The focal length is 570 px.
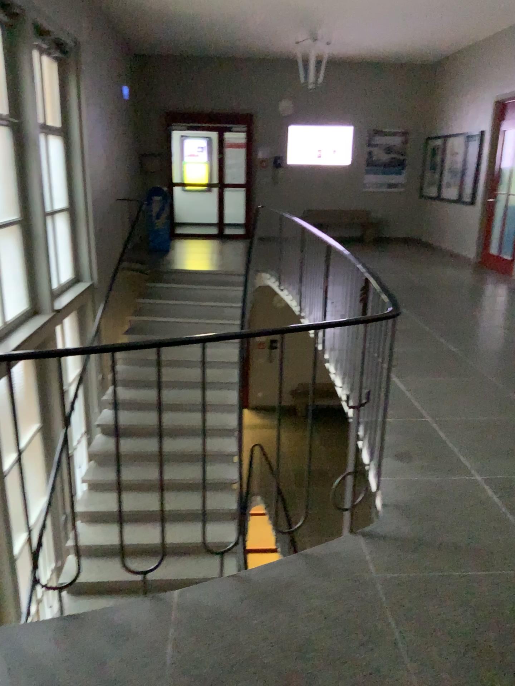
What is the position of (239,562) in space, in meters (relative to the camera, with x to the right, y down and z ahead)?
(-0.07, 0.85, 2.13)

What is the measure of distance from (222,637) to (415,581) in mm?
731

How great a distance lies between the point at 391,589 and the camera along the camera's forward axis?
202 cm

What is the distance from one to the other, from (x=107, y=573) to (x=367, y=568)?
94 cm

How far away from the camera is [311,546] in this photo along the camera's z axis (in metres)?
2.25

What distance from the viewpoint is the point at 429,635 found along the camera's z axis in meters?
1.82

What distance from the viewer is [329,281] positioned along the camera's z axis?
4.25m

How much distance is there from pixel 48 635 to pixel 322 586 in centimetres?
91

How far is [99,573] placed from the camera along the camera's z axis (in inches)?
76.2

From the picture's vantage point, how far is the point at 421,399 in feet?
12.2

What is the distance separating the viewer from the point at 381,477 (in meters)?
2.75

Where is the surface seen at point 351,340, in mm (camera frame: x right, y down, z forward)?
(697, 36, 4191)

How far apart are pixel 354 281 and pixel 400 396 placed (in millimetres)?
895

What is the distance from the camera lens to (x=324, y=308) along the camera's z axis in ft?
14.2

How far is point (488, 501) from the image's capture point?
2.57m

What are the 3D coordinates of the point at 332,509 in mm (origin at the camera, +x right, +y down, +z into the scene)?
(321, 733, 2408)
